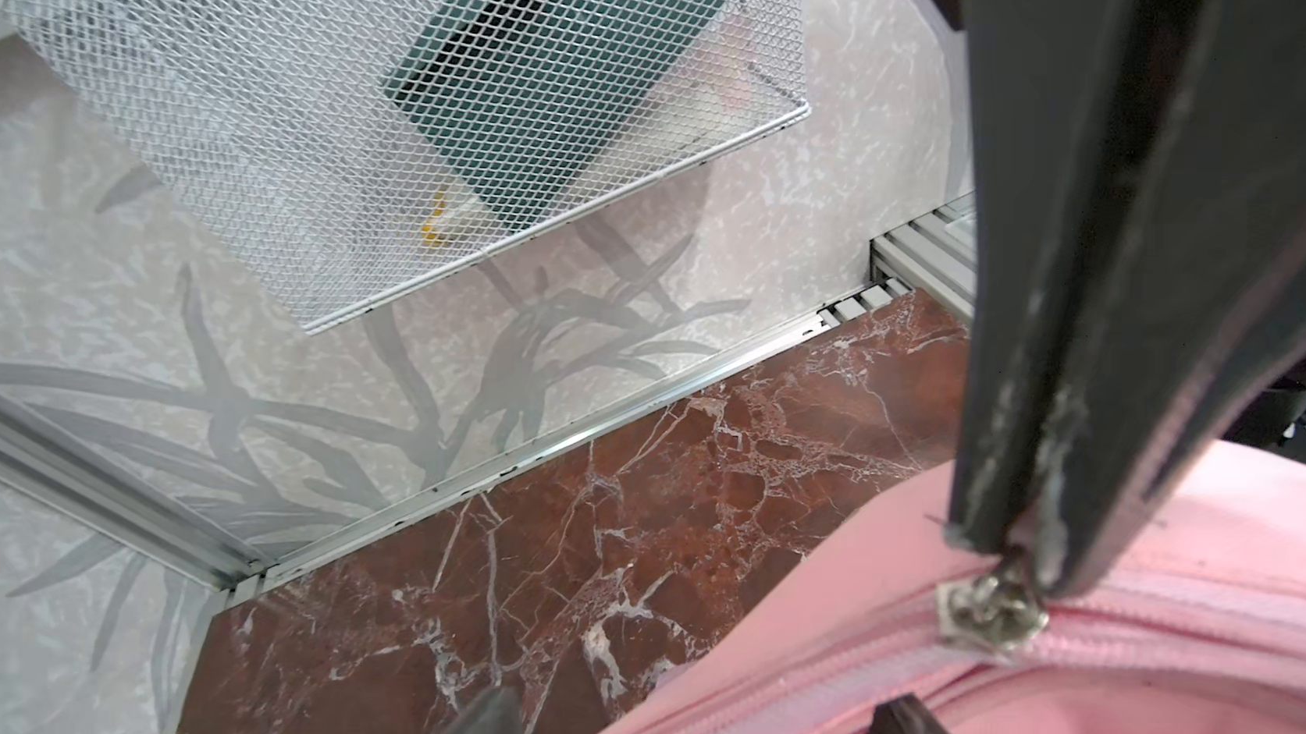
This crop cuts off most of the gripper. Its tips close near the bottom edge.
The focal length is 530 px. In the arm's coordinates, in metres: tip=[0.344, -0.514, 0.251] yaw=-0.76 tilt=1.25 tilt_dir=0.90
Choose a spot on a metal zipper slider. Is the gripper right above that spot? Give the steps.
Metal zipper slider: at (991, 610)
Spot straight below the gripper: (694, 711)
Gap right in the picture ≈ 0.047 m
Gap up in the picture ≈ 0.001 m
Picture right, in the arm's axes = (cos(yaw), sin(yaw)) = (cos(-0.76), sin(-0.76)) = (0.725, -0.689)
Picture up, in the arm's axes = (-sin(yaw), cos(yaw)) = (0.689, 0.725)
Move = gap right × picture right + gap up × picture up = 0.047 × (0.725, -0.689) + 0.001 × (0.689, 0.725) = (0.035, -0.032) m
Goal = tip + move = (0.344, -0.514) + (0.035, -0.032) = (0.379, -0.546) m
Length of the move = √(0.035² + (-0.032)²) = 0.047 m
Lined up (within 0.02 m)? 0.047 ≥ 0.02, so no
